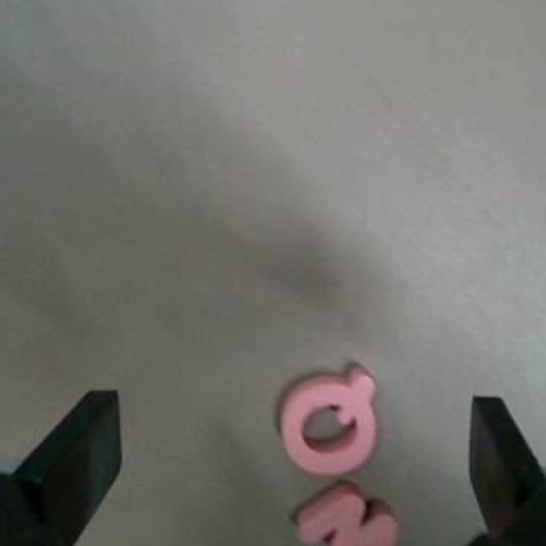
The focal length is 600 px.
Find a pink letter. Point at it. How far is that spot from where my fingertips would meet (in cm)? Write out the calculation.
Where the fingertips would meet: at (296, 425), depth ≈ 16.4 cm
Pink letter: at (348, 394), depth ≈ 19.8 cm
Forward = object depth − fingertip depth = 19.8 − 16.4 = 3.4 cm
Right of the fingertips ≈ 1.5 cm
Down from the fingertips ≈ 0.2 cm
Straight-line distance = √(forward² + right² + down²) = √(3.4² + 1.5² + 0.2²) = 3.7 cm
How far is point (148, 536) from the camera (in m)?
0.205
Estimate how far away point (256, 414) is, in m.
0.204
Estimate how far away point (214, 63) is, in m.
0.191
